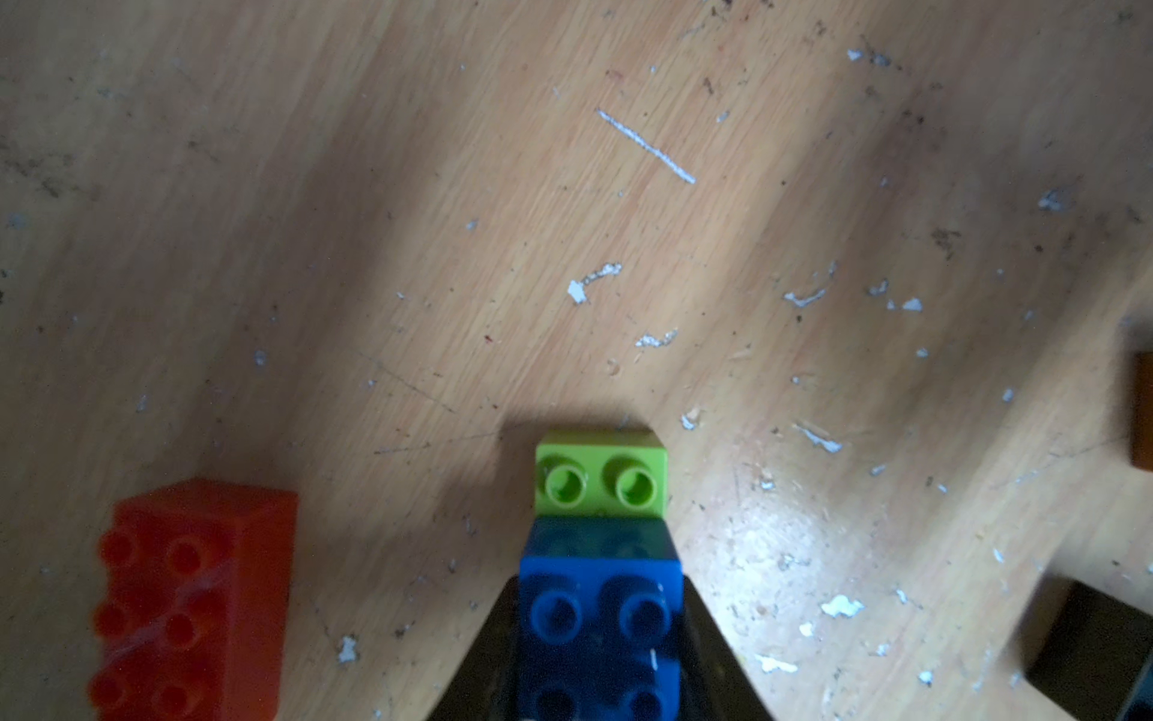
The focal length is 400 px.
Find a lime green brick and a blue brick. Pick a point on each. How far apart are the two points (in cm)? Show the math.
Lime green brick: at (602, 471), depth ≈ 9.2 cm
Blue brick: at (602, 579), depth ≈ 7.4 cm
Offset across the image ≈ 1.4 cm
Depth offset = 9.2 - 7.4 = 1.8 cm
Distance = sqrt(offset across the image^2 + depth offset^2) = sqrt(1.4^2 + 1.8^2) = 2.3 cm
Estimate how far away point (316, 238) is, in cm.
10.9
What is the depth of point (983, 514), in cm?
11.4
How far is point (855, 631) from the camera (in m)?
0.115
